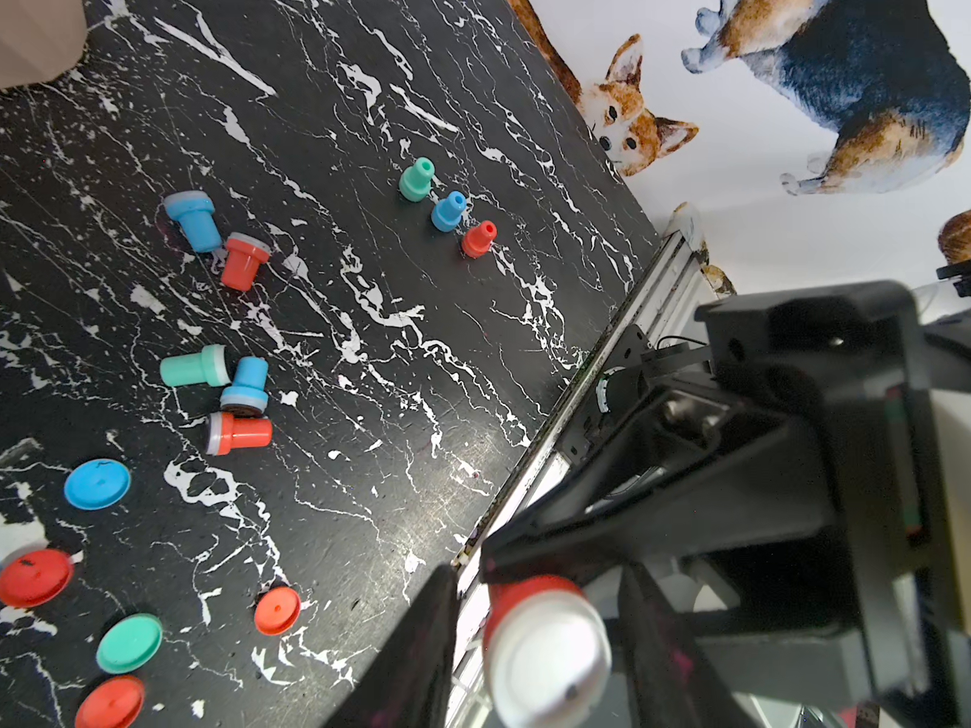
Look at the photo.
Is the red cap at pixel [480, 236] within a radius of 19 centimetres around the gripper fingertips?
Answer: No.
